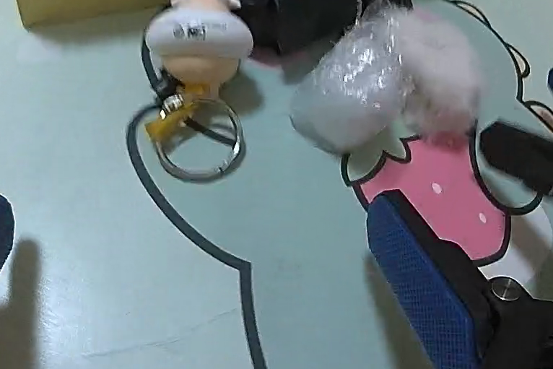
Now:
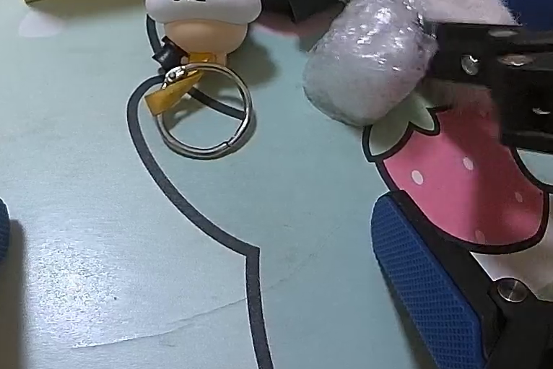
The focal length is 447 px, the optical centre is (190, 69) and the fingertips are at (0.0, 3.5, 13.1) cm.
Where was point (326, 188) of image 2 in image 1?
[310, 209]
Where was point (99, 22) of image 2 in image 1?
[95, 49]
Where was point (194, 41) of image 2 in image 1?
[191, 74]
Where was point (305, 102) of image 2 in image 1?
[289, 130]
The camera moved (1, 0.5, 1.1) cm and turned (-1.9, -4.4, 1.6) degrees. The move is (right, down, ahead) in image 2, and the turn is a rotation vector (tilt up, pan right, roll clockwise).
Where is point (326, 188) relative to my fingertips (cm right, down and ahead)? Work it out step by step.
Same point in image 1: (310, 209)
Lens distortion: significant, but it mostly cancels in the depth
Without the rotation = (310, 209) rotated by (1.9, 4.4, -1.6) degrees = (350, 192)
Disparity in x = 350 - 326 = 24 px
Pixels from centre = 350 - 190 = 160 px
Depth = (focal length · move right - pixels from centre · move ahead) / disparity = (447 · 1 - 160 · 1.1) / 24 = (447 - 176) / 24 = 271 / 24 = 11.3 cm
Right of the camera ≈ 3.6 cm
Down from the camera ≈ 3.2 cm
From the fingertips = (right, down, depth) - fingertips = (3.6, 3.2, 11.3) - (0.0, 3.5, 13.1) = (3.6, -0.3, -1.8) cm
Would the fingertips close on that exact spot? maybe
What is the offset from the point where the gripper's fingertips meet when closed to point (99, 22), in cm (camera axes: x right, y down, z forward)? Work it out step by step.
Same point in image 1: (95, 49)
Lens distortion: small
Without the rotation = (95, 49) rotated by (1.9, 4.4, -1.6) degrees = (130, 37)
Disparity in x = 130 - 99 = 31 px
Pixels from centre = 130 - 190 = -60 px
Depth = (focal length · move right - pixels from centre · move ahead) / disparity = (447 · 1 - (-60) · 1.1) / 31 = (447 - (-66)) / 31 = 513 / 31 = 16.5 cm
Right of the camera = (x - centre x) · depth / focal length = (99 - 190) · 16.5 / 447 = -3.4 cm
Down from the camera = (y - centre y) · depth / focal length = (22 - 69) · 16.5 / 447 = -1.7 cm
From the fingertips = (right, down, depth) - fingertips = (-3.4, -1.7, 16.5) - (0.0, 3.5, 13.1) = (-3.4, -5.2, 3.4) cm
Would the fingertips close on that exact spot? no
